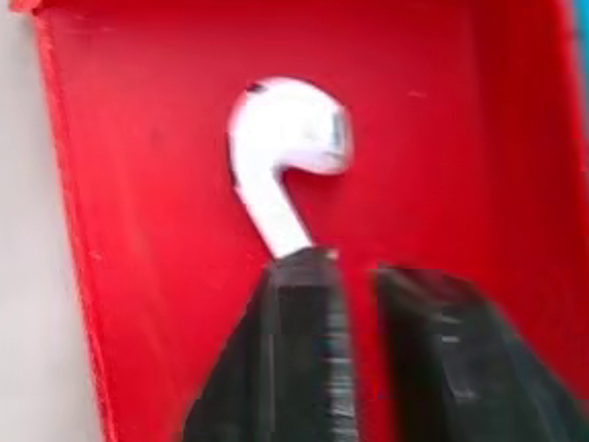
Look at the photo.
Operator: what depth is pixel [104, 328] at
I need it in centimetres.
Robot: 12.8cm
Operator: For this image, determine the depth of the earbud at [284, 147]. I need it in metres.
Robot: 0.128m
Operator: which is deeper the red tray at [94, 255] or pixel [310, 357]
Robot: the red tray at [94, 255]
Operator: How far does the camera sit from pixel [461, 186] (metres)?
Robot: 0.137m
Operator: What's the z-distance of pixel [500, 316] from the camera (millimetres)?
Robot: 82mm
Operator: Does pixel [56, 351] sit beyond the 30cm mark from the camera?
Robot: no
